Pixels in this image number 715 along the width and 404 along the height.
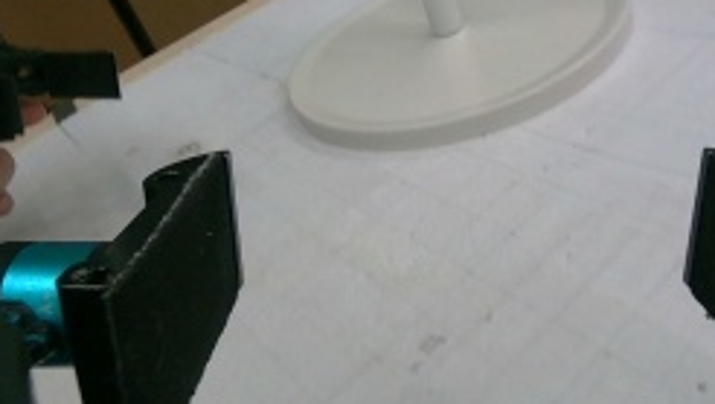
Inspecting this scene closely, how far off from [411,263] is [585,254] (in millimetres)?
67

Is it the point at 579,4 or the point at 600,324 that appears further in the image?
the point at 579,4

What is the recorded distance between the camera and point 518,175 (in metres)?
0.267

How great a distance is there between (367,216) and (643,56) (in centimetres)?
15.9

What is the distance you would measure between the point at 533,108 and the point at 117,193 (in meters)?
0.246

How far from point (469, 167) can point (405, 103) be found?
0.062 meters

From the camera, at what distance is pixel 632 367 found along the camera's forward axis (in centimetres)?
18.3

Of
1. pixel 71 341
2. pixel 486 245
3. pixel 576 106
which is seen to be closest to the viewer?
pixel 71 341

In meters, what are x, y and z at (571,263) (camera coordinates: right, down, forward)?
(0.076, 0.022, 0.221)

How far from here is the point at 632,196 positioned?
0.234 metres

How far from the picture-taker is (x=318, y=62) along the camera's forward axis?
40.4cm

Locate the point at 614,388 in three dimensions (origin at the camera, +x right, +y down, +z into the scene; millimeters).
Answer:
(74, 53, 180)

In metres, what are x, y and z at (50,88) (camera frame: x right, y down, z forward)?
(-0.149, -0.056, 0.315)

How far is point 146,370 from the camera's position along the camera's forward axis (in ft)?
0.248

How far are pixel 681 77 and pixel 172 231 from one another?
26.7 cm

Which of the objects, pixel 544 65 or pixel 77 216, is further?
pixel 77 216

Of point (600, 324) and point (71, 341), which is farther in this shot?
point (600, 324)

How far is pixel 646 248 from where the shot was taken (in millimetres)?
212

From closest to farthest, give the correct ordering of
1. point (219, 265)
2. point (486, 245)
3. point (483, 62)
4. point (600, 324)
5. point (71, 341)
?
point (71, 341), point (219, 265), point (600, 324), point (486, 245), point (483, 62)

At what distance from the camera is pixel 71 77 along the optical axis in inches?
12.34

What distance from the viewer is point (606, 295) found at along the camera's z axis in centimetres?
20.5

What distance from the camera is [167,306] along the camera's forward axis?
81 millimetres

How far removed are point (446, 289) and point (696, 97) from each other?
14.2 cm
